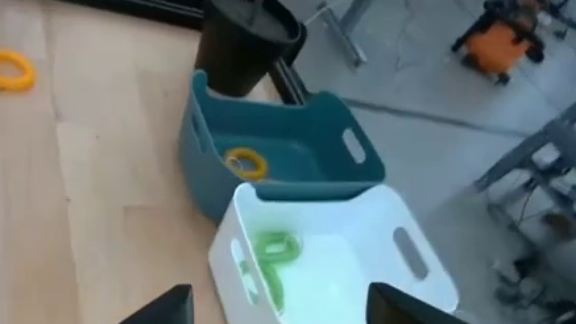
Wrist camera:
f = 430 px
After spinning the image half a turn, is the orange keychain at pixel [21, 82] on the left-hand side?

no

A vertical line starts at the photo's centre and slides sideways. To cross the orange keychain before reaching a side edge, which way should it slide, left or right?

left

